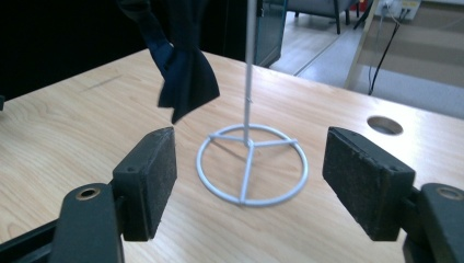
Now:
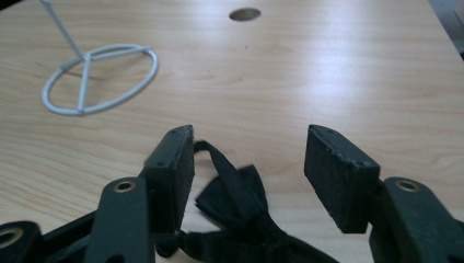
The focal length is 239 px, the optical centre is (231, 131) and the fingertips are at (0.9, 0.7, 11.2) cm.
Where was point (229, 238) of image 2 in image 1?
out of view
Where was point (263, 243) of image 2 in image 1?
out of view
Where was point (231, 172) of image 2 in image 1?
out of view
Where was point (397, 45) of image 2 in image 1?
out of view
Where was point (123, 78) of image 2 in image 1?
[272, 169]
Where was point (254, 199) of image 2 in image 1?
out of view
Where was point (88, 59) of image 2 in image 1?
[252, 146]
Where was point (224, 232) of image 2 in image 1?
out of view
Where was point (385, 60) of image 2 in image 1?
out of view
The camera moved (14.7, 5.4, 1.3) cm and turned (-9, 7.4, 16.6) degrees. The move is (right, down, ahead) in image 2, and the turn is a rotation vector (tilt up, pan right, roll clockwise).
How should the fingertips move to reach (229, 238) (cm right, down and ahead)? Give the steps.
Match in image 1: out of view, so can't triangulate
Estimated depth ≈ 13.5 cm
Right of the camera = (x - centre x) × depth / focal length = (229 - 231) × 13.5 / 239 = -0.1 cm
Down from the camera = (y - centre y) × depth / focal length = (238 - 131) × 13.5 / 239 = 6.0 cm
From the fingertips = (right, down, depth) - fingertips = (-0.1, 6.0, 13.5) - (0.9, 0.7, 11.2) = (-1.0, 5.3, 2.3) cm
Is that point where the fingertips would close? no
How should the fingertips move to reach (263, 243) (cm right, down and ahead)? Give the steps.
Match in image 1: out of view, so can't triangulate
Estimated depth ≈ 12.7 cm
Right of the camera = (x - centre x) × depth / focal length = (263 - 231) × 12.7 / 239 = 1.7 cm
Down from the camera = (y - centre y) × depth / focal length = (243 - 131) × 12.7 / 239 = 6.0 cm
From the fingertips = (right, down, depth) - fingertips = (1.7, 6.0, 12.7) - (0.9, 0.7, 11.2) = (0.8, 5.3, 1.5) cm
Is that point where the fingertips would close? no
